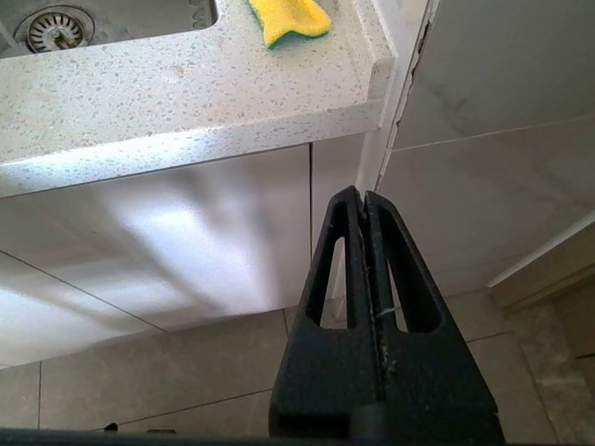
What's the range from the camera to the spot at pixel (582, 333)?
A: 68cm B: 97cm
B
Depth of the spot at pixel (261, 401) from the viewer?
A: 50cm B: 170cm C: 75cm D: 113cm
D
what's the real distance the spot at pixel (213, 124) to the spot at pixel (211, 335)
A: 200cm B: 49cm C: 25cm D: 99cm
D
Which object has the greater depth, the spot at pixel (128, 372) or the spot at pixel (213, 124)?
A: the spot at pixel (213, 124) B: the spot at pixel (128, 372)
B
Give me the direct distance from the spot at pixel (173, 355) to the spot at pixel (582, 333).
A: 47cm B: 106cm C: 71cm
B
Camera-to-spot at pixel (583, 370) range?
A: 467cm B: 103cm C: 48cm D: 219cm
B
